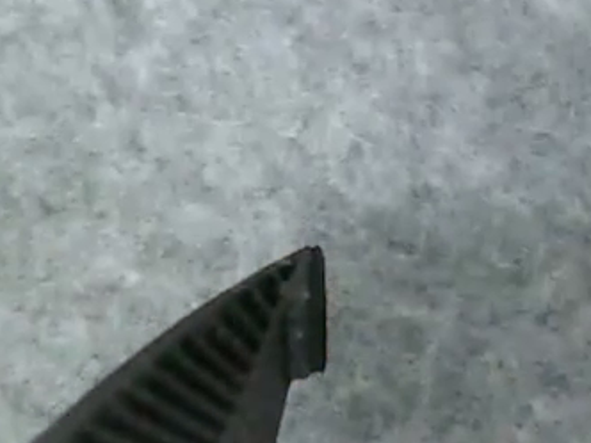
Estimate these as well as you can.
**Tell me how far into the scene point [424, 43] sits, measured from the camera. Answer in centimeters.**
13.5 centimeters

**Q: distance between point [235, 209] and point [558, 326]? Answer in centimeters.**
6.1 centimeters

**how far away is point [362, 91] from point [8, 413]
Answer in centimeters.**
7.8 centimeters

**How far off is point [8, 413] from whoever took this picture? Answer in centimeters.**
14.0 centimeters

**Depth estimate for point [558, 326], please. Answer in centimeters.**
14.2 centimeters

**From where this photo was taken, how far away is point [362, 91]? Answer in centimeters.**
13.5 centimeters

